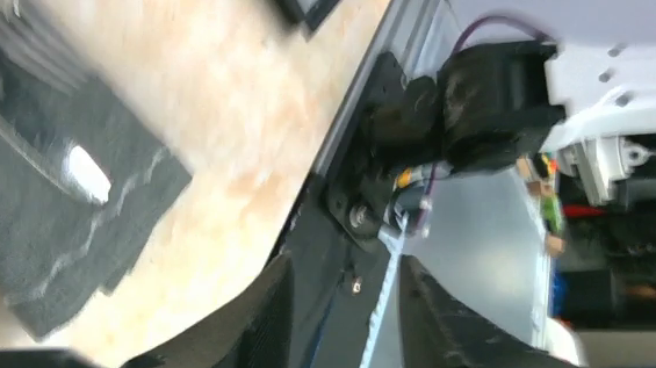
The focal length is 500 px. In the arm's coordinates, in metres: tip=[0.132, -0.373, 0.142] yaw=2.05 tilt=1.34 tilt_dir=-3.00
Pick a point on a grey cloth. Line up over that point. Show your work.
Grey cloth: at (56, 247)
Spot straight below the gripper: (100, 294)
Offset right in the picture ≈ -0.036 m
Offset up in the picture ≈ 0.012 m
Picture right, in the arm's axes = (cos(yaw), sin(yaw)) = (cos(2.05), sin(2.05)) = (-0.461, 0.887)
Picture up, in the arm's axes = (-sin(yaw), cos(yaw)) = (-0.887, -0.461)
Move = offset right × picture right + offset up × picture up = -0.036 × (-0.461, 0.887) + 0.012 × (-0.887, -0.461) = (0.006, -0.037) m
Goal = tip + move = (0.132, -0.373) + (0.006, -0.037) = (0.138, -0.410) m
Length of the move = √(0.006² + (-0.037)²) = 0.037 m
Lined up already (within 0.02 m)? 0.037 ≥ 0.02, so no
